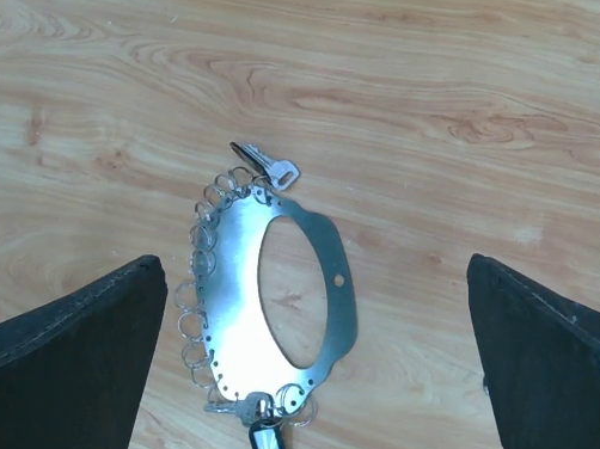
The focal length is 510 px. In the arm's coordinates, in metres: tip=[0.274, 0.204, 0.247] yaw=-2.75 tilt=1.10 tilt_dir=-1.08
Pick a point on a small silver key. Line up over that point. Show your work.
Small silver key: pixel (274, 168)
Spot straight below the gripper: (374, 297)
Offset right in the picture ≈ -0.074 m
Offset up in the picture ≈ 0.099 m
Picture right, in the arm's axes = (cos(yaw), sin(yaw)) = (cos(-2.75), sin(-2.75)) = (-0.924, -0.382)
Picture up, in the arm's axes = (-sin(yaw), cos(yaw)) = (0.382, -0.924)
Move = offset right × picture right + offset up × picture up = -0.074 × (-0.924, -0.382) + 0.099 × (0.382, -0.924) = (0.106, -0.063) m
New position = tip + move = (0.274, 0.204) + (0.106, -0.063) = (0.380, 0.141) m
Length of the move = √(0.106² + (-0.063)²) = 0.123 m
Lined up already (within 0.02 m)? 0.123 ≥ 0.02, so no
